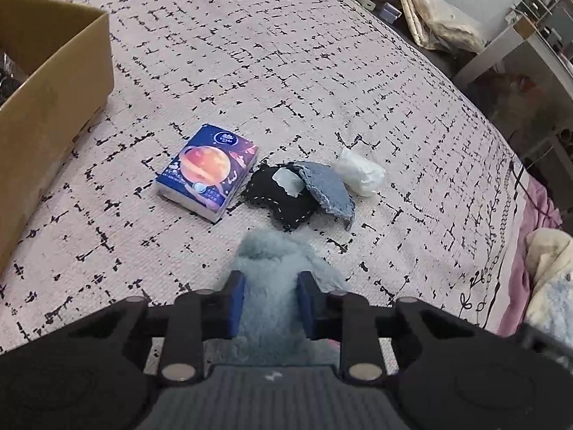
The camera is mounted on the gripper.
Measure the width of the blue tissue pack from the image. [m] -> About 0.054 m.
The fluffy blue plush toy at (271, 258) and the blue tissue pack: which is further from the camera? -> The blue tissue pack.
